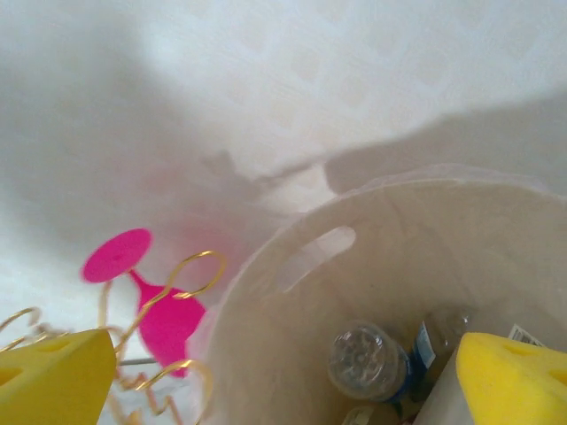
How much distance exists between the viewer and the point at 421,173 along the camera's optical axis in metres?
0.289

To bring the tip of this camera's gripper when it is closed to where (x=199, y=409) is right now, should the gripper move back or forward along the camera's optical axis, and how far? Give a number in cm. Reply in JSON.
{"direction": "forward", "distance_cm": 9.8}

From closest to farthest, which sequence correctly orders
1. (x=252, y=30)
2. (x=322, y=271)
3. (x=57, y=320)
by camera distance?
(x=252, y=30)
(x=322, y=271)
(x=57, y=320)

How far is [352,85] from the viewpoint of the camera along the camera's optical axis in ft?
0.962

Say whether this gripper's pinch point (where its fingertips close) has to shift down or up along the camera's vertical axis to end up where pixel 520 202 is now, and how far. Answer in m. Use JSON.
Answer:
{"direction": "up", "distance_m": 0.045}

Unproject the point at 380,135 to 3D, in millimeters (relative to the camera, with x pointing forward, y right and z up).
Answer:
(320, 89, 73)

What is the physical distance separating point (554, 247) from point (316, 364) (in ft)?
0.748

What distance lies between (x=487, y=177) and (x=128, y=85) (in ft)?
1.007

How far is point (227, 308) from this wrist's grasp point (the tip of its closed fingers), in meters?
0.165

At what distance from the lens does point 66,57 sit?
0.972 ft

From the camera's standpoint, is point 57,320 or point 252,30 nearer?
point 252,30

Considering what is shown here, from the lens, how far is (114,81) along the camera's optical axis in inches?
12.05

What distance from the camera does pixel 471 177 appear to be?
265 mm

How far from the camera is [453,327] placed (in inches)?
13.35

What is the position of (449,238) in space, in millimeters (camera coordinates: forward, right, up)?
(301, 144, -20)

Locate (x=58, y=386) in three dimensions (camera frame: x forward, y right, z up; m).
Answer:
(0.073, -0.047, -0.036)

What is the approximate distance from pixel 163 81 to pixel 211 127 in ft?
0.184

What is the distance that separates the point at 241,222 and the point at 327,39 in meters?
0.214

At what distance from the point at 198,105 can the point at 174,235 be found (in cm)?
17.7

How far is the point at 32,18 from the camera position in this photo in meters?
0.278

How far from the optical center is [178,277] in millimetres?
457

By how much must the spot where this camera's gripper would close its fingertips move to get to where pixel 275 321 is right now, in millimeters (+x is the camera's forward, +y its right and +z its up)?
(201, -7, -54)

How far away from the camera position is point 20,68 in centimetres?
30.5

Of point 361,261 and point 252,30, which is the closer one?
point 252,30

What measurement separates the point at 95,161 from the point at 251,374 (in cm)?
26.8

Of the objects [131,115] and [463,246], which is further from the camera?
[131,115]

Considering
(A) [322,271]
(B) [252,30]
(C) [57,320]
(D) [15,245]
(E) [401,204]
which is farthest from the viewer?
(C) [57,320]
